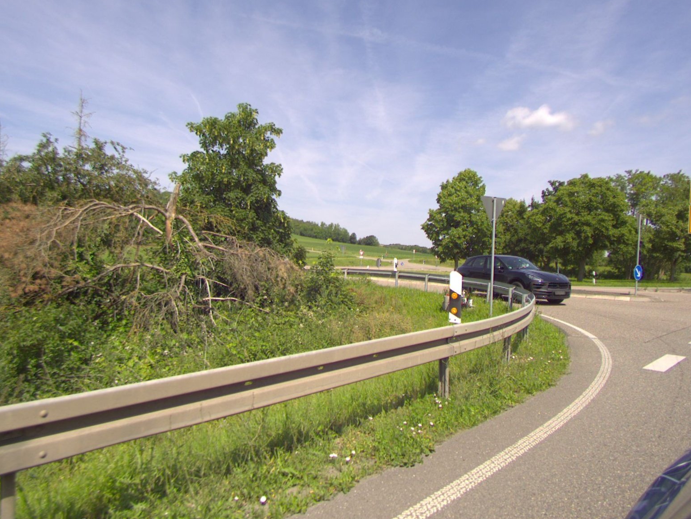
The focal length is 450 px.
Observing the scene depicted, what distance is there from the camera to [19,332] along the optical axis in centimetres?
777

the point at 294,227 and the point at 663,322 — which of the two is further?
the point at 294,227

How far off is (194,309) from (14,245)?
5.14m

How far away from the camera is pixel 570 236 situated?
44.1 meters

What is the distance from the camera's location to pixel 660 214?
54.0 m

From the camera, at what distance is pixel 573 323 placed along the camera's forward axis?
35.2ft

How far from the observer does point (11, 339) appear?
24.2ft

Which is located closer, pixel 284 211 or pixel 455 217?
pixel 284 211

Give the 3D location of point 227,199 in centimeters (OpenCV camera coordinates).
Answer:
(-433, -212, 1598)

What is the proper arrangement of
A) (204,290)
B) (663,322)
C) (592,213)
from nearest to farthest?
(663,322)
(204,290)
(592,213)

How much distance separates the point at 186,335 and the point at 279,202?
721 centimetres

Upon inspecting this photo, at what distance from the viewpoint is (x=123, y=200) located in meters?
13.2

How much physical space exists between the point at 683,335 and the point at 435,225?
47017mm

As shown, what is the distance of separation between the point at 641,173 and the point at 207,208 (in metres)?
71.3

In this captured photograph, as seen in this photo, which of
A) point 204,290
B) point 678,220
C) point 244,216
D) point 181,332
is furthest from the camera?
point 678,220

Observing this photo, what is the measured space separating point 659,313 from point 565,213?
3395cm

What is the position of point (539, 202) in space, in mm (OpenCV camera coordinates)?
(24154, -6884, 57329)

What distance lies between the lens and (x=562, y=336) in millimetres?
8747

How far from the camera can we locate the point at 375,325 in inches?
406

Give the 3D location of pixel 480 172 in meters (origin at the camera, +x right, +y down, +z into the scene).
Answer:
(17.17, -10.76, 58.35)

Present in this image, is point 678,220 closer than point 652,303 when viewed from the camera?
No

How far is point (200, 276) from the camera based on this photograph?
49.4 ft

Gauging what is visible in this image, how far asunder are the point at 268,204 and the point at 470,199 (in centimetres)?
4135
